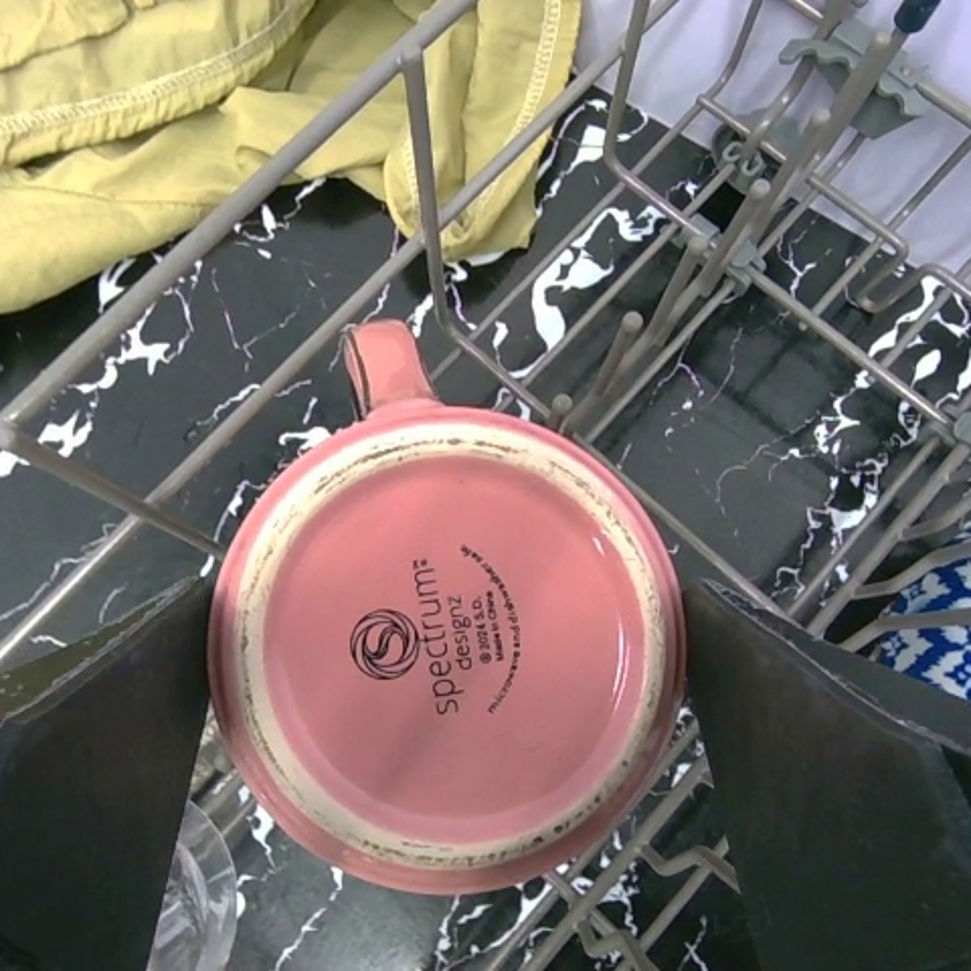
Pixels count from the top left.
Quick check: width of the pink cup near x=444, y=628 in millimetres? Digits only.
83
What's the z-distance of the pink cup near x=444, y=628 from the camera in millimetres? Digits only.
138
